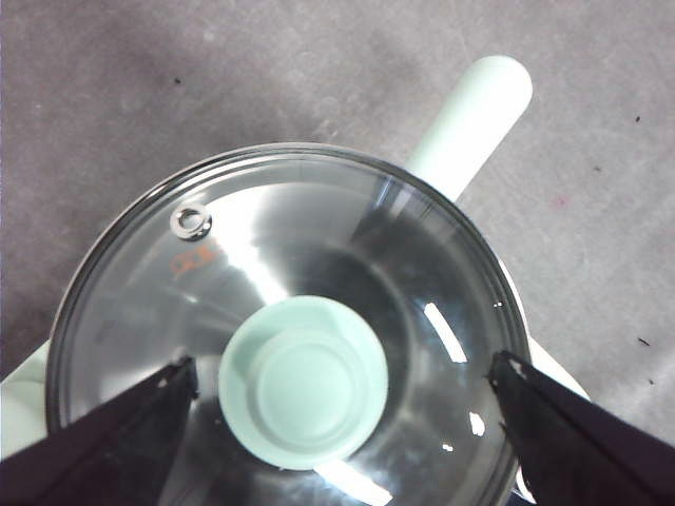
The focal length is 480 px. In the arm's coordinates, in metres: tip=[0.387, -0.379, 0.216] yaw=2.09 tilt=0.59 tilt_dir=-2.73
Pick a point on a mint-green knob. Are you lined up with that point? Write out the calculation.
Mint-green knob: at (304, 383)
Spot straight below the gripper: (349, 368)
Offset right in the image ≈ -0.011 m
Offset up in the image ≈ -0.004 m
Image right, in the arm's axes = (cos(yaw), sin(yaw)) = (cos(2.09), sin(2.09)) = (-0.496, 0.868)
Image up, in the arm's axes = (-sin(yaw), cos(yaw)) = (-0.868, -0.496)
Move = offset right × image right + offset up × image up = -0.011 × (-0.496, 0.868) + (-0.004) × (-0.868, -0.496) = (0.009, -0.008) m
New position = tip + move = (0.387, -0.379) + (0.009, -0.008) = (0.396, -0.387) m
Distance to move = √(0.009² + (-0.008)²) = 0.012 m
Lined up (within 0.02 m)? 0.012 < 0.02, so yes
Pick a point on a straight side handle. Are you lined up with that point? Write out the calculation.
Straight side handle: at (469, 127)
Spot straight below the gripper: (349, 368)
Offset right in the image ≈ 0.055 m
Offset up in the image ≈ 0.099 m
Image right, in the arm's axes = (cos(yaw), sin(yaw)) = (cos(2.09), sin(2.09)) = (-0.496, 0.868)
Image up, in the arm's axes = (-sin(yaw), cos(yaw)) = (-0.868, -0.496)
Move = offset right × image right + offset up × image up = 0.055 × (-0.496, 0.868) + 0.099 × (-0.868, -0.496) = (-0.113, -0.001) m
New position = tip + move = (0.387, -0.379) + (-0.113, -0.001) = (0.274, -0.380) m
Distance to move = √((-0.113)² + (-0.001)²) = 0.113 m
Lined up (within 0.02 m)? 0.113 ≥ 0.02, so no
